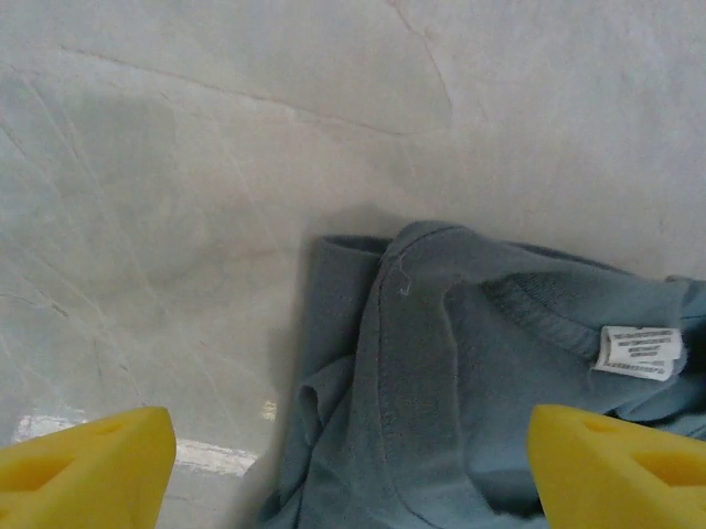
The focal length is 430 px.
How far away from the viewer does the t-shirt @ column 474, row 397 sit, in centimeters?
14 centimeters
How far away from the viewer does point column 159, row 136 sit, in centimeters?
11 centimeters
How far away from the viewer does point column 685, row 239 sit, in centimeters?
25 centimeters
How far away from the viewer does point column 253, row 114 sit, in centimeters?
12 centimeters
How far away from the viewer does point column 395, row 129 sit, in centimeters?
15 centimeters
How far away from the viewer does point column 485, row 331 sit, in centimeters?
14 centimeters
